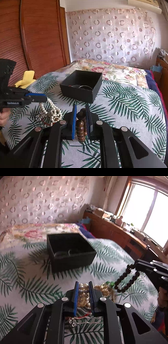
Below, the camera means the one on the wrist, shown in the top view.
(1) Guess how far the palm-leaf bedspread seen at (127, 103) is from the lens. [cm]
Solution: 25.1 centimeters.
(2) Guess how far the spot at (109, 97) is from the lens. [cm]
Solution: 28.8 centimeters.
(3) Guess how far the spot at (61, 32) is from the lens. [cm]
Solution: 115.6 centimeters.
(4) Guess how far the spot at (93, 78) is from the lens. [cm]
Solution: 35.1 centimeters.
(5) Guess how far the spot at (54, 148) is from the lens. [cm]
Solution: 4.2 centimeters.
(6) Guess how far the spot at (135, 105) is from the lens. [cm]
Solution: 23.6 centimeters.
